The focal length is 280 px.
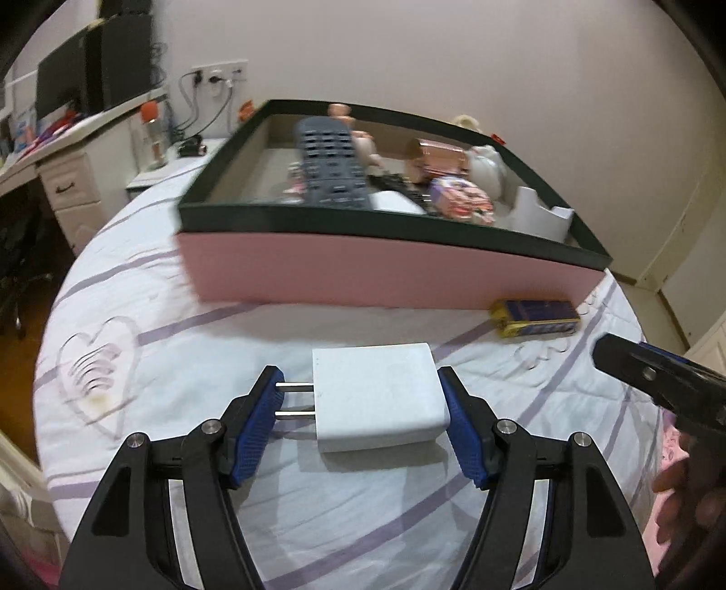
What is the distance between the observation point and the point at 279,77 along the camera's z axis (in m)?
0.797

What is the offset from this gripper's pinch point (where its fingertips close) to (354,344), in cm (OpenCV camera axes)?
(-0.1, -1.2, 0.6)

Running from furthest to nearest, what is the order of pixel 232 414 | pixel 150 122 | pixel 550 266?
pixel 150 122
pixel 550 266
pixel 232 414

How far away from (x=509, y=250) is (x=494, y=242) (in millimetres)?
13

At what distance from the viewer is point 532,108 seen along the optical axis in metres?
0.856

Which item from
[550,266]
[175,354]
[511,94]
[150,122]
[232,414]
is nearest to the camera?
[232,414]

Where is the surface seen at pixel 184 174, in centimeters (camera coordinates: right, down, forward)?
(-17.1, -12.3, 22.0)

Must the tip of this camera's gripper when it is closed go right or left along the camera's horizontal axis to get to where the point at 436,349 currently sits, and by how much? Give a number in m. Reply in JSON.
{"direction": "right", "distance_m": 0.043}

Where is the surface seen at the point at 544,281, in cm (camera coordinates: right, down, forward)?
(12.2, -1.1, 15.1)

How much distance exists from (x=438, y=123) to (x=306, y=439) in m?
0.341

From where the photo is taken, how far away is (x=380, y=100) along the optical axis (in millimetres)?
904

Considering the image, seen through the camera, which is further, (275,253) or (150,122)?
(150,122)

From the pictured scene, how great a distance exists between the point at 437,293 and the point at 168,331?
0.477ft

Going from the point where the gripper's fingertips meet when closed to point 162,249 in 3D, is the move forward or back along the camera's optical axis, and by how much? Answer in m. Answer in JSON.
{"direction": "forward", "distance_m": 0.022}

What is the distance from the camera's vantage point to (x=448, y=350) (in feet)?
0.472

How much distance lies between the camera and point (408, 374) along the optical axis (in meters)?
0.104

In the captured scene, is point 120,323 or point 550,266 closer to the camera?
point 120,323

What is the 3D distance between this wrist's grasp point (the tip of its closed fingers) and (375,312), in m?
0.036

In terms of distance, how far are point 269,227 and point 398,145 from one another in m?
0.254

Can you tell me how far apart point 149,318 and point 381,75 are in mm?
1129

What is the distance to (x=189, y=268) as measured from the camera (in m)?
0.120

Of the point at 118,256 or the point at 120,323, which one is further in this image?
the point at 118,256

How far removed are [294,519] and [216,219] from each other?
0.407ft

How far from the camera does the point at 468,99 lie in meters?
0.874

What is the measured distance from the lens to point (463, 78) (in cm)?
80.5

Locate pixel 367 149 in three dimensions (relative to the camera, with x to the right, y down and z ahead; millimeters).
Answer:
(10, -132, 224)

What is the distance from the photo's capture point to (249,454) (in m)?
0.071
